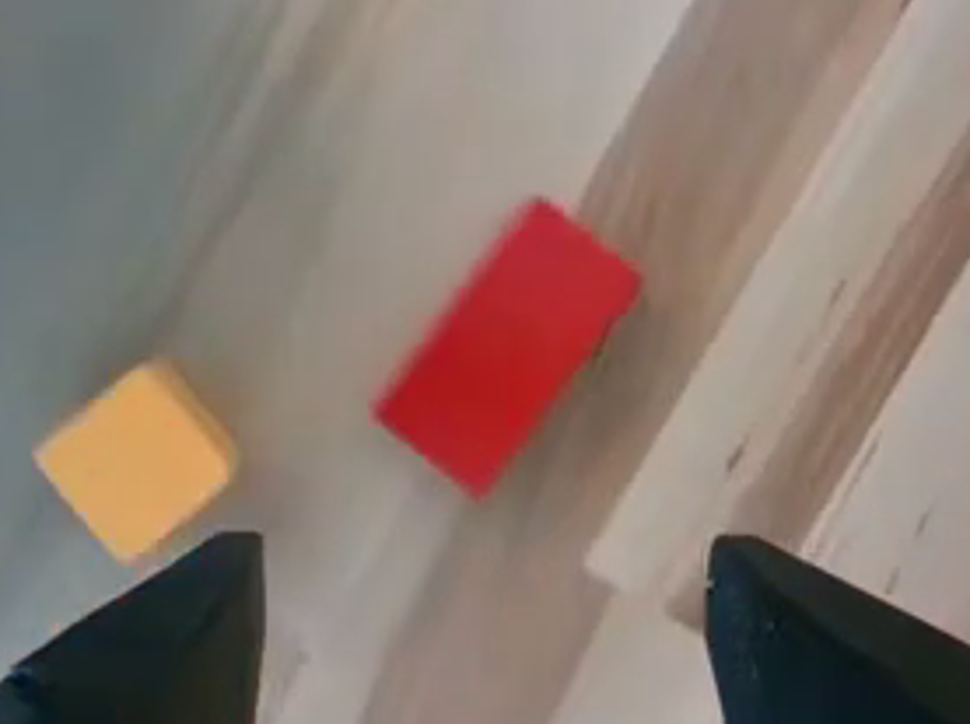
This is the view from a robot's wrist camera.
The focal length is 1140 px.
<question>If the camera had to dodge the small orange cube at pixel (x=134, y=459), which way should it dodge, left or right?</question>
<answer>Right</answer>
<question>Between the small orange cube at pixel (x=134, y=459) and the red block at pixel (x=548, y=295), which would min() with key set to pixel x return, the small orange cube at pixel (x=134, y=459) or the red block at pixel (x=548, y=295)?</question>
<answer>The small orange cube</answer>
